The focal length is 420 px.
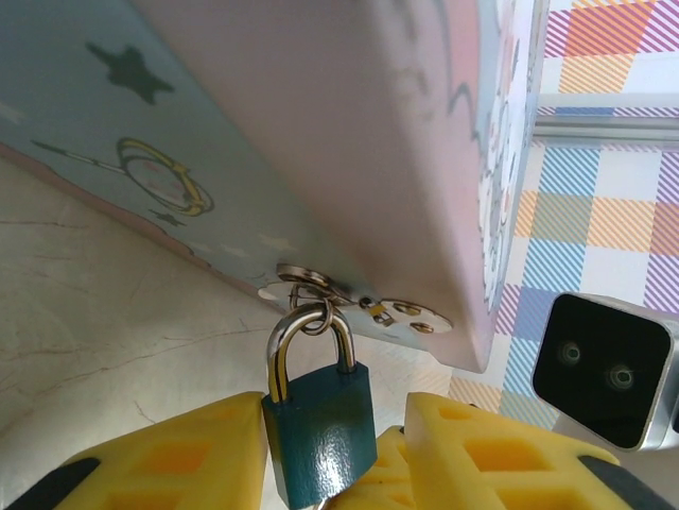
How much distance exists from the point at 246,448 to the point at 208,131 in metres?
0.054

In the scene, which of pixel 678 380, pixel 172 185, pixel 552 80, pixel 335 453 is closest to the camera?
pixel 172 185

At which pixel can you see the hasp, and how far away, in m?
(366, 303), 0.103 m

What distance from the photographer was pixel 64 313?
0.085 meters

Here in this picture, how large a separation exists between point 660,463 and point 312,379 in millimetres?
119

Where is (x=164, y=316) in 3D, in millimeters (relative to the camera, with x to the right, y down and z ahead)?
(-45, 16, 110)

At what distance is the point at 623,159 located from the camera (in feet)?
2.329

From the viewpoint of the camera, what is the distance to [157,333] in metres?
0.109

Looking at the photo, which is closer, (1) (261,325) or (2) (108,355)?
(2) (108,355)

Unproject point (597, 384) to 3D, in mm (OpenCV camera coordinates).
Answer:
(87, 42, 136)

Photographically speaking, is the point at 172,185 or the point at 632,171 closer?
the point at 172,185

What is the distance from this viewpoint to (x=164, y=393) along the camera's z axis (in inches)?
4.51

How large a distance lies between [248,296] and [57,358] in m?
0.064

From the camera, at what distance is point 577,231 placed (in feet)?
2.315

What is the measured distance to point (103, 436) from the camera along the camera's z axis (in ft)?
0.324

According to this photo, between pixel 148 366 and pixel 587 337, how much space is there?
0.139 m

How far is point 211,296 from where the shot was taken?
0.411 ft

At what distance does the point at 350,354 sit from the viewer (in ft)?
0.337
